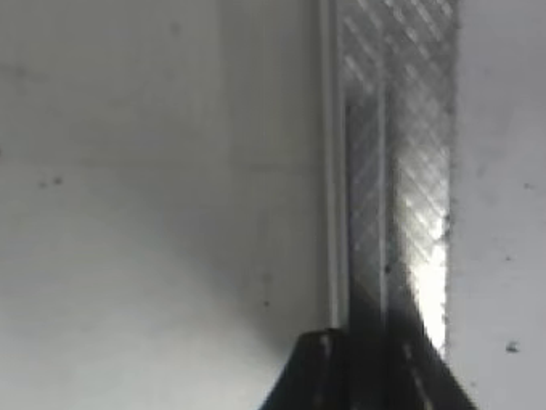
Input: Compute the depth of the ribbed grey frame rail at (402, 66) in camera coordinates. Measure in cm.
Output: 9.9 cm
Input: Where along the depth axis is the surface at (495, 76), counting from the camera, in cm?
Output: 10.2 cm
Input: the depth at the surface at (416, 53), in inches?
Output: 3.9 in
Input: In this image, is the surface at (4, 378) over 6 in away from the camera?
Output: no
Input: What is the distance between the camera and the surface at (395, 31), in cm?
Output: 9.7 cm
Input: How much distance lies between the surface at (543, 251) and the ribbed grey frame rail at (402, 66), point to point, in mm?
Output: 36 mm
